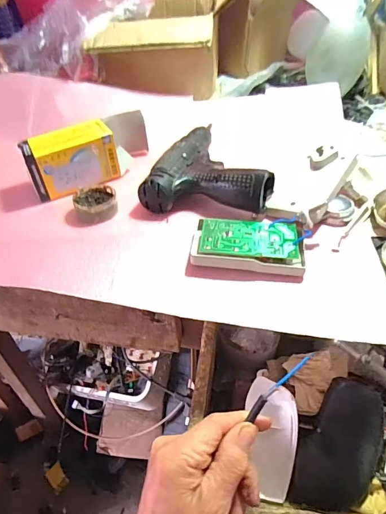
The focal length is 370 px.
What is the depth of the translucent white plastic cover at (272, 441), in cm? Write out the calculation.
Edges: (267, 377), (282, 503)
Real size ≈ 13.3 cm
Size in pixels = sqrt((282 - 267)^2 + (503 - 377)^2) = 127 px
Distance = focal length * real size / size in pixels = 370 * 13.3 / 127 = 38.7 cm
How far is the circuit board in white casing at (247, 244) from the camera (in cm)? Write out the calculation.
Edges: (192, 240), (304, 251)
Real size ≈ 12.0 cm
Size in pixels = sqrt((304 - 192)^2 + (251 - 240)^2) = 113 px
Distance = focal length * real size / size in pixels = 370 * 12.0 / 113 = 39.3 cm
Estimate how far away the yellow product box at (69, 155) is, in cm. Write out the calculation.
Edges: (28, 172), (115, 143)
Real size ≈ 12.6 cm
Size in pixels = sqrt((115 - 28)^2 + (172 - 143)^2) = 92 px
Distance = focal length * real size / size in pixels = 370 * 12.6 / 92 = 50.7 cm
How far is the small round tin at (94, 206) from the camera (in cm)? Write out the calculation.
Edges: (72, 203), (117, 203)
Real size ≈ 5.7 cm
Size in pixels = 117 - 72 = 45 px
Distance = focal length * real size / size in pixels = 370 * 5.7 / 45 = 46.9 cm
